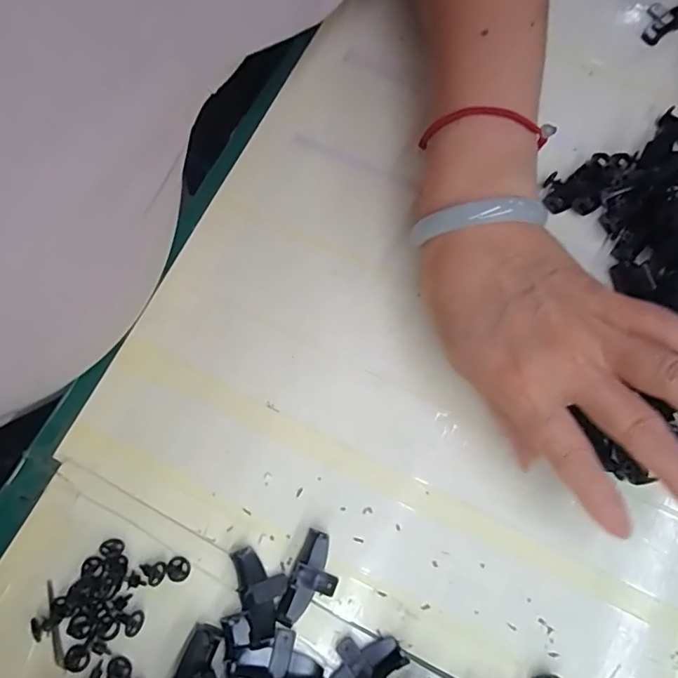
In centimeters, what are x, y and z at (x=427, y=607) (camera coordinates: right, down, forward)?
(4.1, 12.6, 24.8)

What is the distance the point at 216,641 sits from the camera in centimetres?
23.9

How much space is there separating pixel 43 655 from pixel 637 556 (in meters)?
0.282

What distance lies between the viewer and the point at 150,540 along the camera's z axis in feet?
0.824

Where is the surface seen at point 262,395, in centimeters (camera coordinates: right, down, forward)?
(-3.9, 2.9, 26.8)

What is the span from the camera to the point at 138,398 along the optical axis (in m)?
0.268

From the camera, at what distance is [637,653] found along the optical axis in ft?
0.807

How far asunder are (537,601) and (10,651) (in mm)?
245

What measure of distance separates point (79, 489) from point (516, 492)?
0.213m

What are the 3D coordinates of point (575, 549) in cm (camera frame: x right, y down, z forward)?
(11.5, 10.2, 25.6)

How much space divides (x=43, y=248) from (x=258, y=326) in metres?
0.119

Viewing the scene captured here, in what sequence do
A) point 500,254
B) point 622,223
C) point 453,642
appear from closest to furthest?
point 500,254 < point 453,642 < point 622,223

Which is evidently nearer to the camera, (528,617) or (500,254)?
(500,254)

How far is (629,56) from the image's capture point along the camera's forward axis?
32.4 cm

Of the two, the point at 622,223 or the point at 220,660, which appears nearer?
the point at 220,660

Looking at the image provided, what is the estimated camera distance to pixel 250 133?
30.1 centimetres

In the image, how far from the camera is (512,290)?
21.9cm

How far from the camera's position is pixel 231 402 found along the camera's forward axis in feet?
0.875

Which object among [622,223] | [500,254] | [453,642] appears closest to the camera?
[500,254]

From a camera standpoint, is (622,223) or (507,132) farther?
(622,223)

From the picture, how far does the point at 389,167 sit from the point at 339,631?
0.239 metres

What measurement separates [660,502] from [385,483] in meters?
0.135

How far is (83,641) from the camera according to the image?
0.796 feet
